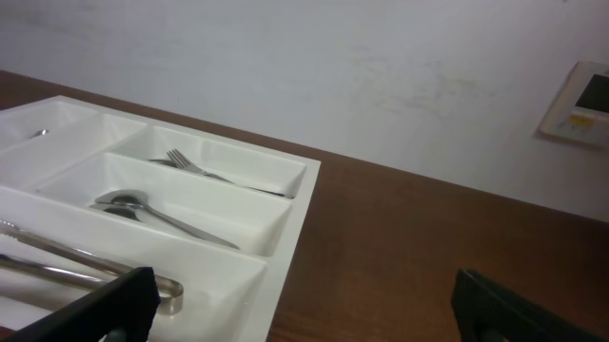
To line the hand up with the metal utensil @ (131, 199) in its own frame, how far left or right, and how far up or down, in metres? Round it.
0.20 m left and 0.11 m down.
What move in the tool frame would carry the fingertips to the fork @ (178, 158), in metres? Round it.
0.19 m left, 0.11 m down and 0.36 m forward.
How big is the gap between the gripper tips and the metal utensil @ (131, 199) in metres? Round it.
Approximately 0.34 m.
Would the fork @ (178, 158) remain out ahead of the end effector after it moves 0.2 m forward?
Yes.
